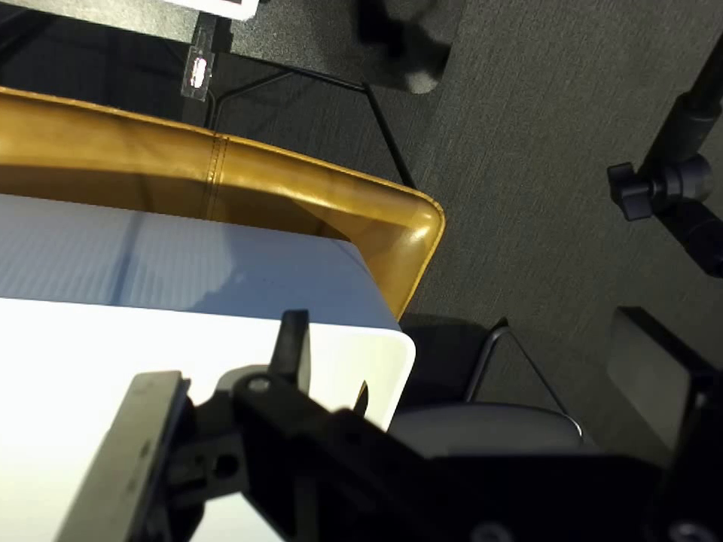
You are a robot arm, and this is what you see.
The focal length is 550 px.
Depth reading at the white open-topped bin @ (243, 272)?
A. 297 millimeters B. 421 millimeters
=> B
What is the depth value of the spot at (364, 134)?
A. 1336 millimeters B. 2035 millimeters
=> A
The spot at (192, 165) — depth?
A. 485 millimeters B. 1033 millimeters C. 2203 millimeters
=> A
